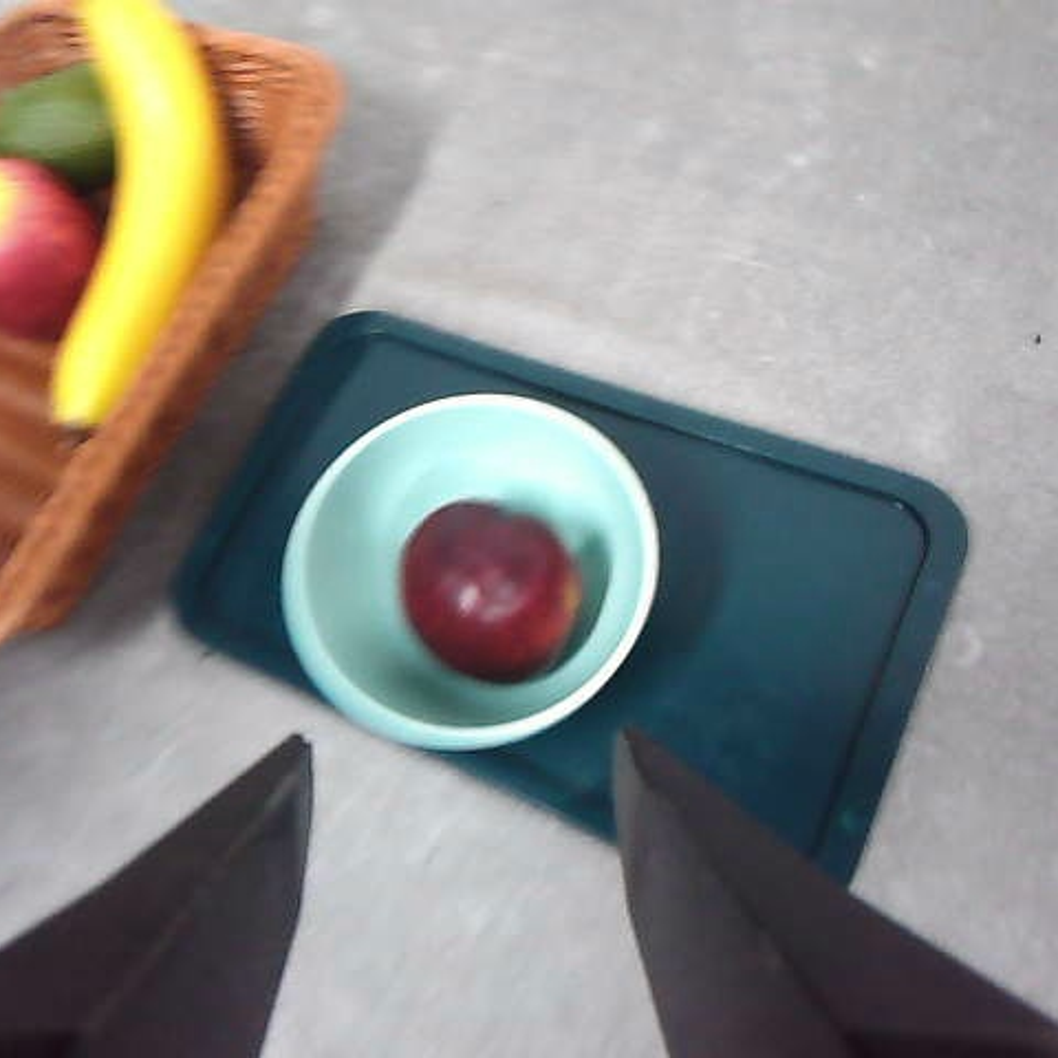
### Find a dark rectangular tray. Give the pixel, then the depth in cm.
794,642, 34.4 cm

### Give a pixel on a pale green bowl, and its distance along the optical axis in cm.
340,607, 34.3 cm

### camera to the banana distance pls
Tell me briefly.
It's about 40.7 cm away.

